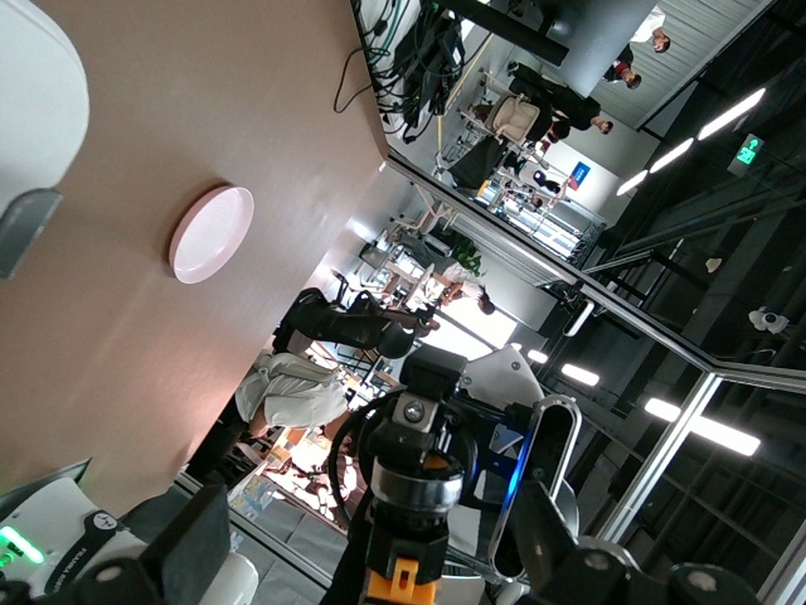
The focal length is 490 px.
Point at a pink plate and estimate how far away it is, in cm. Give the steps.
Pixel: (210, 232)
Edge pixels: (182, 282), (236, 186)
Span in pixels = √((236 − 182)² + (282 − 186)²) = 110 px
True span ≈ 18.0 cm
Distance from the camera = focal length × true span ÷ span in pixels = 490 × 18.0 ÷ 110 = 80.2 cm
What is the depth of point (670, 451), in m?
1.377
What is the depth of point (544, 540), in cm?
11.8
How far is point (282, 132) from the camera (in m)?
0.832
